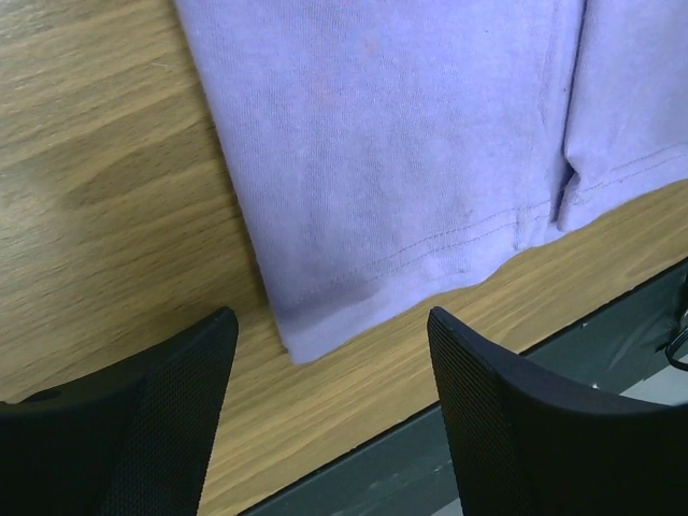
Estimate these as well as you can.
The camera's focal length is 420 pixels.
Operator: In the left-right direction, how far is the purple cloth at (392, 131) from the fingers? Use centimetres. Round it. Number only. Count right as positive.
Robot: +2
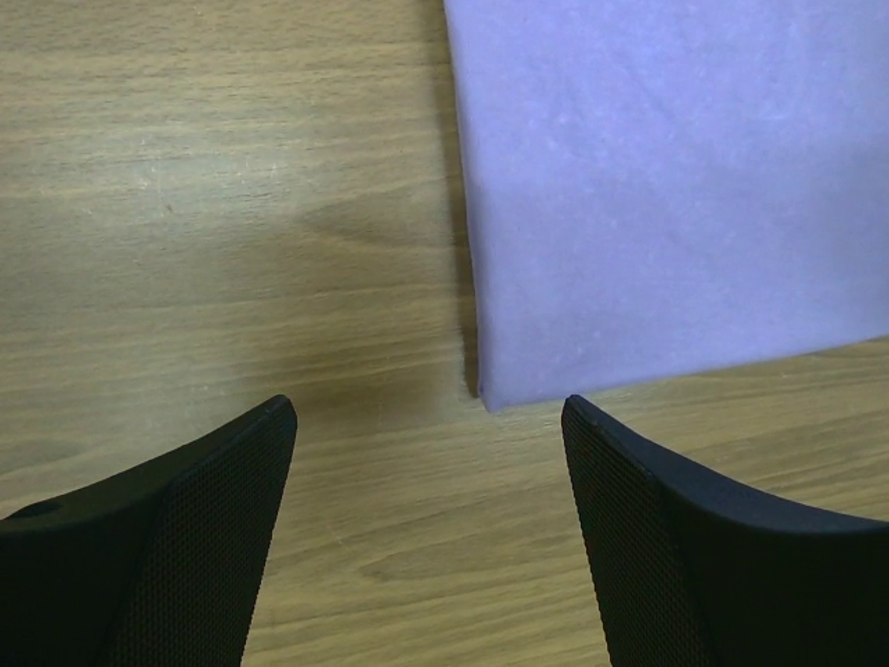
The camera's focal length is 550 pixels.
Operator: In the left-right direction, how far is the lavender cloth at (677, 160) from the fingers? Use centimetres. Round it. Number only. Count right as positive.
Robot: +9
